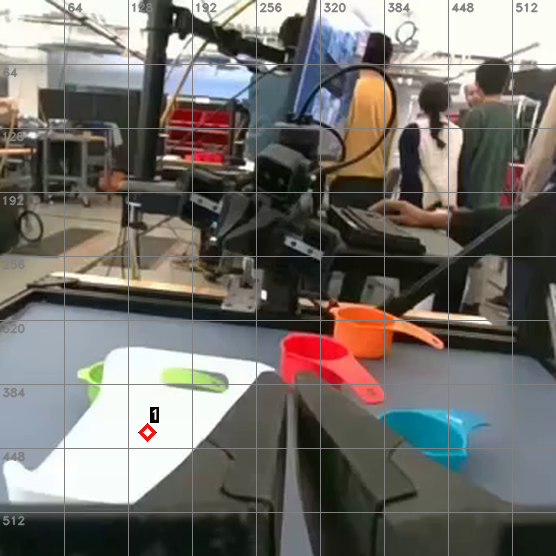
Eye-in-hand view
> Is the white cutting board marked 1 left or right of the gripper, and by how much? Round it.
left 8 cm
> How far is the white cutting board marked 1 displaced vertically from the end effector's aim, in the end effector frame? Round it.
down 19 cm
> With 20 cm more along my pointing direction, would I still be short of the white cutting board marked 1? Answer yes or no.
yes
